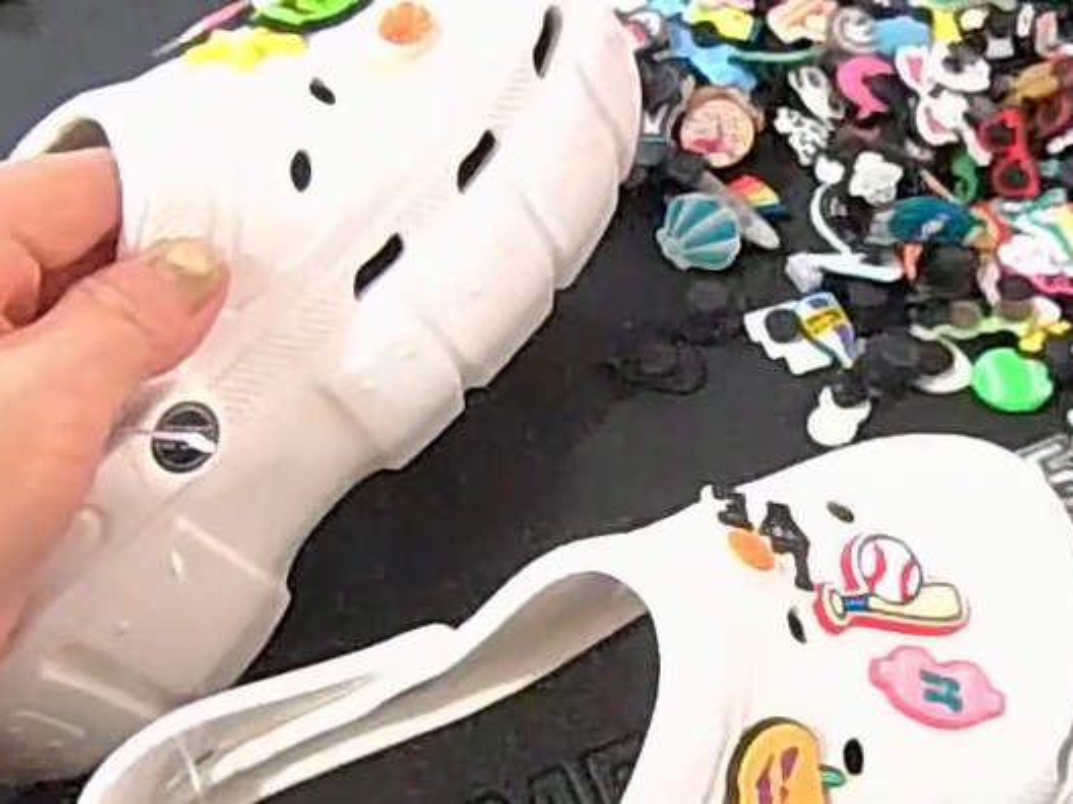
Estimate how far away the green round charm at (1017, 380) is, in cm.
38.8
